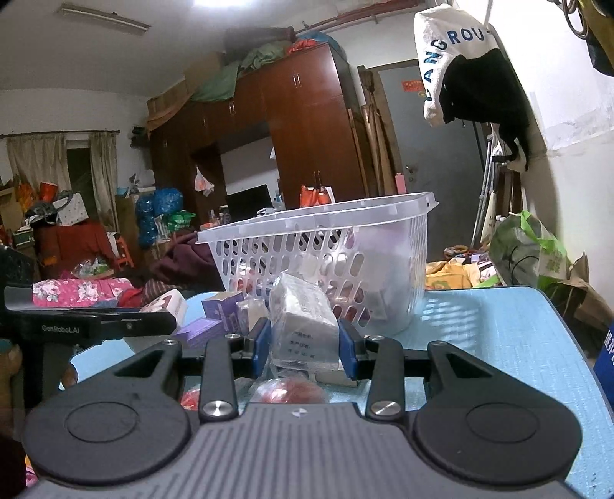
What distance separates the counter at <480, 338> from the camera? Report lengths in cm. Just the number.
22.3
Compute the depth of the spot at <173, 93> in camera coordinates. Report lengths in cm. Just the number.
300.3
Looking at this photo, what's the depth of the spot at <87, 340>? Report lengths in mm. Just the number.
141
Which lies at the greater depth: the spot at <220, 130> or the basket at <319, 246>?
spot at <220, 130>
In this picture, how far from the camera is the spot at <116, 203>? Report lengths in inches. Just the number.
126.6
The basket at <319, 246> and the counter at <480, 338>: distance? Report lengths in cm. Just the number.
17.9
